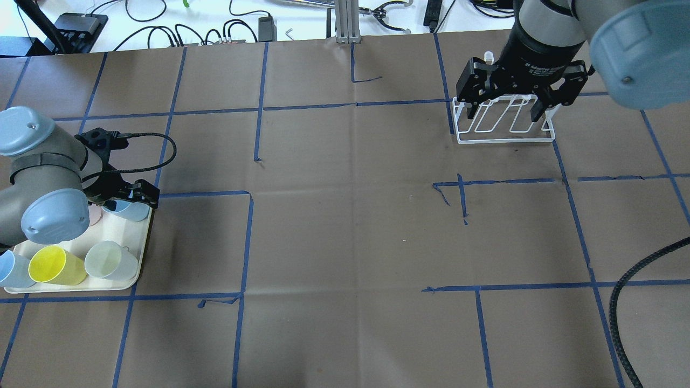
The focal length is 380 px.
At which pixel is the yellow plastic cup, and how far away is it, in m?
(50, 263), 0.801 m
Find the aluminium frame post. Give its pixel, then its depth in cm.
(347, 30), 102.9 cm
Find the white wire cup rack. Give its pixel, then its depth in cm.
(504, 119), 93.5 cm
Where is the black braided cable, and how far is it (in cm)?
(629, 276), 33.6 cm
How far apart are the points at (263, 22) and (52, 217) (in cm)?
94.1
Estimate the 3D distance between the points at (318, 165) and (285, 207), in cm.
13.0
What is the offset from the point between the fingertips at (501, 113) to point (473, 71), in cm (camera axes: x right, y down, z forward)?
-7.1, -3.4, -9.0
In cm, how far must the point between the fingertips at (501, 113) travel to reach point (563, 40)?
18.7
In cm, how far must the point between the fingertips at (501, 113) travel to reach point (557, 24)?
20.4
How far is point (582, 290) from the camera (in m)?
0.764
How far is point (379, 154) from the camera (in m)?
0.917
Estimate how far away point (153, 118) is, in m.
1.001
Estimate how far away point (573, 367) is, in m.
0.712
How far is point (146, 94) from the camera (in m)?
1.039
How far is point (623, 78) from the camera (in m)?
0.256
